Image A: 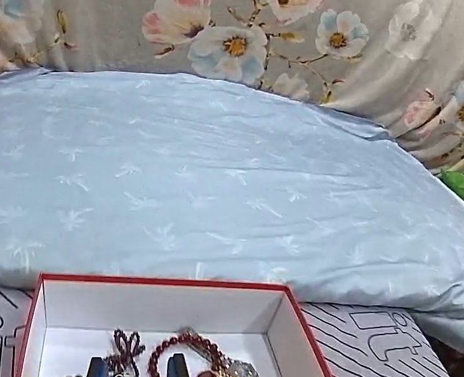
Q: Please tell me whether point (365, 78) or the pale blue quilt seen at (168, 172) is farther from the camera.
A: point (365, 78)
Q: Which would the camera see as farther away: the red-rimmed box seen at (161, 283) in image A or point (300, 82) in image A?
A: point (300, 82) in image A
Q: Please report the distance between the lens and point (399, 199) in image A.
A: 80.2cm
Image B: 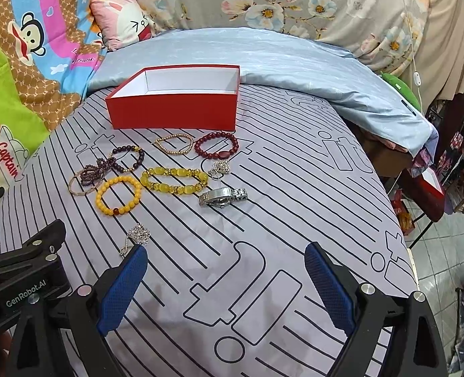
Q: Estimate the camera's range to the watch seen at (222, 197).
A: 22.6cm
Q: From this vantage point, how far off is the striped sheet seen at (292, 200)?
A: 24.6cm
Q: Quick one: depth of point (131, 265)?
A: 9.1cm
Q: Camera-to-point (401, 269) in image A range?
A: 52.2cm
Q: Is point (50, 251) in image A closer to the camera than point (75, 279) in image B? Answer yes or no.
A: no
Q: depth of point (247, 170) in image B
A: 27.6cm
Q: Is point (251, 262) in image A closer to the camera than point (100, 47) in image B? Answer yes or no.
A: yes
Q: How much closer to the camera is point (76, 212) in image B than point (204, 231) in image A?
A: 25.2cm
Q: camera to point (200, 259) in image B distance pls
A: 19.3cm
